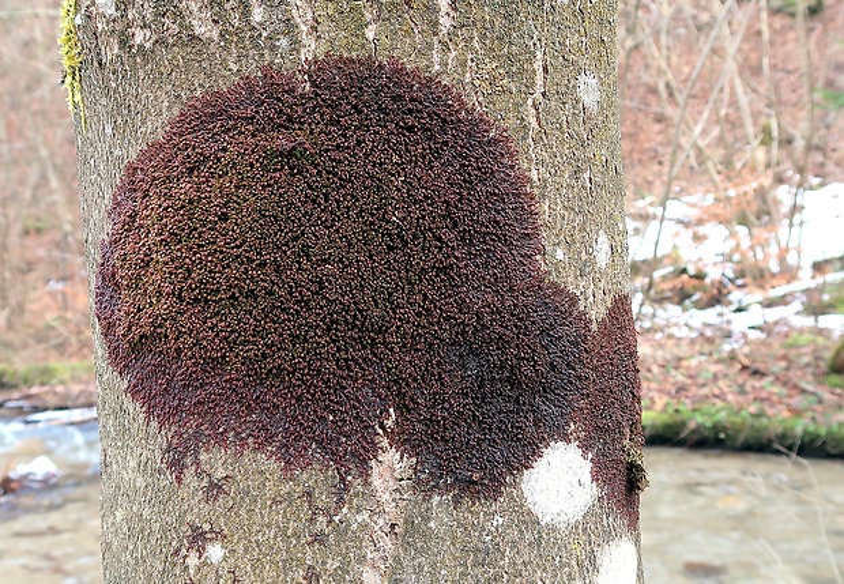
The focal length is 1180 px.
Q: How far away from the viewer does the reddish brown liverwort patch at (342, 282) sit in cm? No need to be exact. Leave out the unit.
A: 49
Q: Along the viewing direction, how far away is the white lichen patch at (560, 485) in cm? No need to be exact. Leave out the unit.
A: 51
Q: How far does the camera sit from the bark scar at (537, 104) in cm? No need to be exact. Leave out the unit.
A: 50
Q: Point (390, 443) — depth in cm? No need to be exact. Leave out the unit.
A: 49
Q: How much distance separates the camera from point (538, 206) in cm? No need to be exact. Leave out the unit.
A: 51
